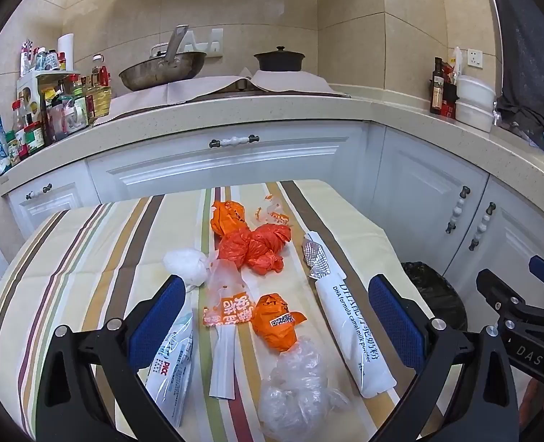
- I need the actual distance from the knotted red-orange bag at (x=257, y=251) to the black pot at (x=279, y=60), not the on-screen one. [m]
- about 0.702 m
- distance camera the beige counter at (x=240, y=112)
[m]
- about 0.456 m
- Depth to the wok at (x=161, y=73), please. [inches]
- about 19.2 in
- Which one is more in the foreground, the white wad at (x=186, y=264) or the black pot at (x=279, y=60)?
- the white wad
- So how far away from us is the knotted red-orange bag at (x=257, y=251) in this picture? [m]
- about 0.256 m
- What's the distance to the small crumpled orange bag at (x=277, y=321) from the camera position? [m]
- about 0.173 m
